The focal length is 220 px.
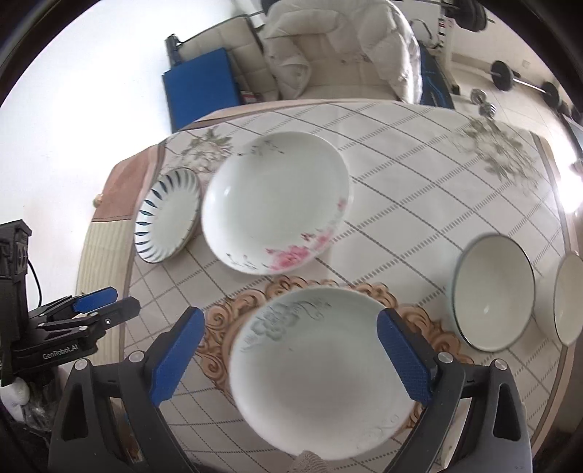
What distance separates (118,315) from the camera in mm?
135

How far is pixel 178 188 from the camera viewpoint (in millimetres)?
389

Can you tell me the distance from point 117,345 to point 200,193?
0.38 metres

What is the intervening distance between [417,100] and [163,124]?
112.1 cm

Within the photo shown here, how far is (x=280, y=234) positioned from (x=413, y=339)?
0.23 m

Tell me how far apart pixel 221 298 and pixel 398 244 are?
0.24 m

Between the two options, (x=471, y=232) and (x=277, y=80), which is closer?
(x=471, y=232)

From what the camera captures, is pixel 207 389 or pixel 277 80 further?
pixel 277 80

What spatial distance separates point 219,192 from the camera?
0.34 metres

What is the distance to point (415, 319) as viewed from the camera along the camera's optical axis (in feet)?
0.70

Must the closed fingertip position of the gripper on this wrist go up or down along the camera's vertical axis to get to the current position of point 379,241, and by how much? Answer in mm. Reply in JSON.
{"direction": "up", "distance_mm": 43}

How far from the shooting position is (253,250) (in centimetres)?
30.0

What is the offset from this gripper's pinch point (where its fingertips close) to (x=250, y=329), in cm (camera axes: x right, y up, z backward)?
(-4.2, -5.0, -9.4)

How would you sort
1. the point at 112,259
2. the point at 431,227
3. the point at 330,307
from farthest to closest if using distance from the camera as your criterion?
the point at 112,259, the point at 431,227, the point at 330,307

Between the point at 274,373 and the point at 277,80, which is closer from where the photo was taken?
the point at 274,373

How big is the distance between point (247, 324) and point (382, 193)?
224 mm

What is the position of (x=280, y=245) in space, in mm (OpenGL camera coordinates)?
(-13, 2, -289)

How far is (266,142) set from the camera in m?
0.33

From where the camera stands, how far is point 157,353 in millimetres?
69

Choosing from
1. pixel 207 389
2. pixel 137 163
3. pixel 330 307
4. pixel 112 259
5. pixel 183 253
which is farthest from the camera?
pixel 137 163

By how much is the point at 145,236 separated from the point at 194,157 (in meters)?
0.19

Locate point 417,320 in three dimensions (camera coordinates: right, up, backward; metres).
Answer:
(0.142, -0.081, -0.212)

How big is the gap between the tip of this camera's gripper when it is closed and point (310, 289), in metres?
0.09

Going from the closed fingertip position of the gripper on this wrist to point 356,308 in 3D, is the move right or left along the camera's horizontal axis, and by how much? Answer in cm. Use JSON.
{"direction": "right", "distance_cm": 6.1}

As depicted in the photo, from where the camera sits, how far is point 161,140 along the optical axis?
2.485 feet

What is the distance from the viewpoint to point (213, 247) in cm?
29.1

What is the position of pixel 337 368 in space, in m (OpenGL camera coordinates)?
(0.050, -0.127, -0.207)
